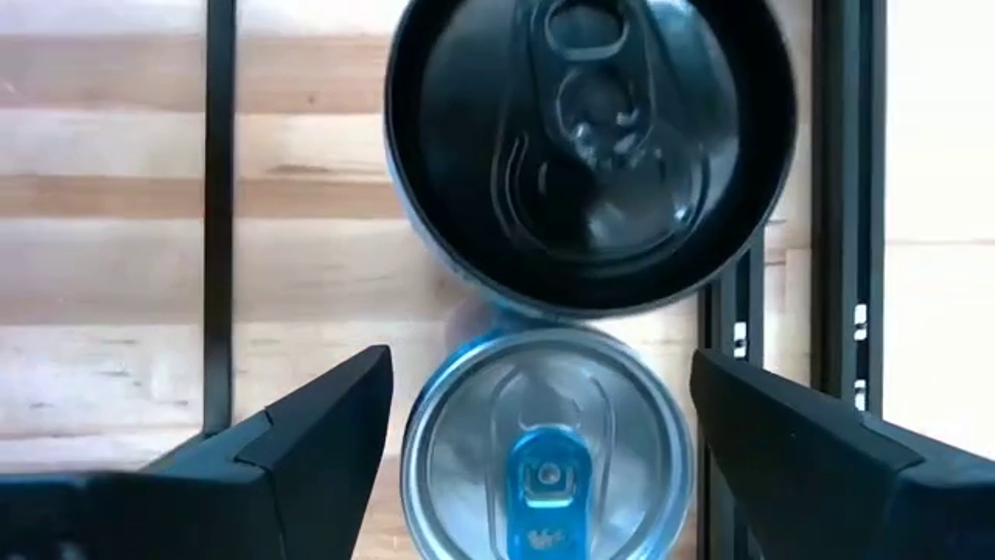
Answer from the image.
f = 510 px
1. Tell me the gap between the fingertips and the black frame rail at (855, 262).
18.6 centimeters
